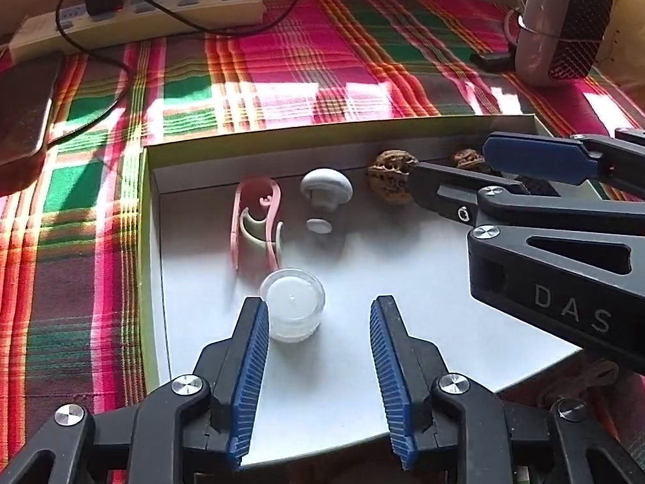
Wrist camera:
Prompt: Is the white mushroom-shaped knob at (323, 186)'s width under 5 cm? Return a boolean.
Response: True

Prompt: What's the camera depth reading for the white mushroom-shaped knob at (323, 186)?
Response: 19.1 cm.

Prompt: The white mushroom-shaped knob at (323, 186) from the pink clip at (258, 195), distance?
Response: 3.1 cm.

